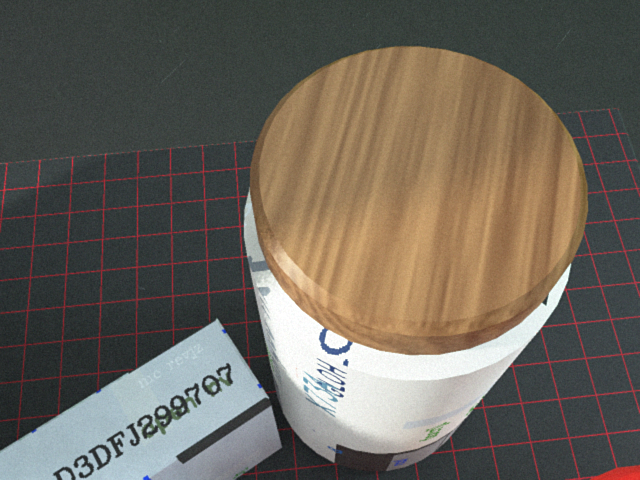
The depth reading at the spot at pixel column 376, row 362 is 5 inches.
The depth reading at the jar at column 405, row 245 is 5 inches.
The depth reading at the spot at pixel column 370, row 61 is 6 inches.
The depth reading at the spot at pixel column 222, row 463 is 8 inches.
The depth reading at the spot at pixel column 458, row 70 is 6 inches.
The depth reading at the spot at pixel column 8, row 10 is 48 inches.
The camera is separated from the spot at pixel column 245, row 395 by 7 inches.
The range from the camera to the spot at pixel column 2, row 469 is 7 inches.
